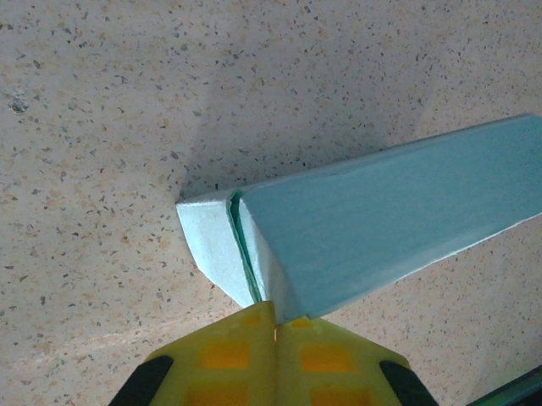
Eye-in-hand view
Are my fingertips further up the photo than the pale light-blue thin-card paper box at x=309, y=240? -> No.
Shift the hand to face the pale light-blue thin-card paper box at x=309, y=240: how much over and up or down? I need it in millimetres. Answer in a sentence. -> The end effector points straight at the pale light-blue thin-card paper box at x=309, y=240 after shifting 9 mm to the right and 21 mm up.
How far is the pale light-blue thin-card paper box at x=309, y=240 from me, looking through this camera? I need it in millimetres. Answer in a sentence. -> The z-distance from the camera to the pale light-blue thin-card paper box at x=309, y=240 is 92 mm.
